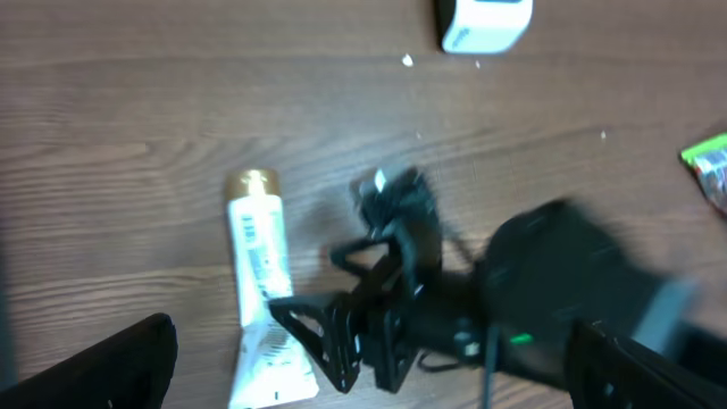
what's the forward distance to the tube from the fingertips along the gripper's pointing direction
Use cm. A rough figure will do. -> Roughly 14 cm.
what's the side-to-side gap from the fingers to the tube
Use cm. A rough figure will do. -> About 8 cm to the left.
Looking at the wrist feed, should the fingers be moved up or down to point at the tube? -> Shift down.
